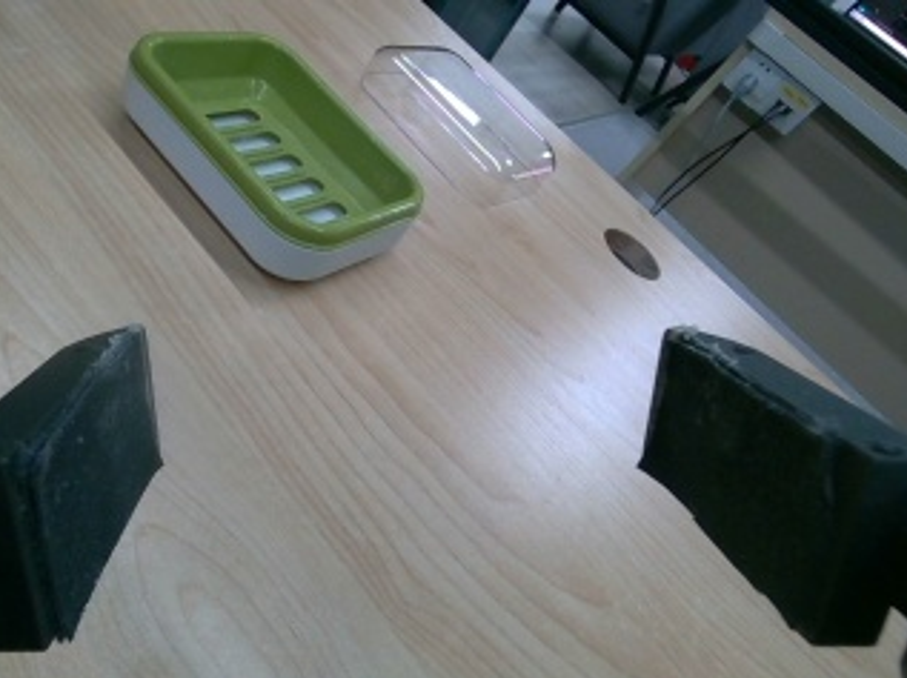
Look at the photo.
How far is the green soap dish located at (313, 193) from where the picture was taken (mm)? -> 302 mm
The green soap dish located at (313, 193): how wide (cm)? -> 13 cm
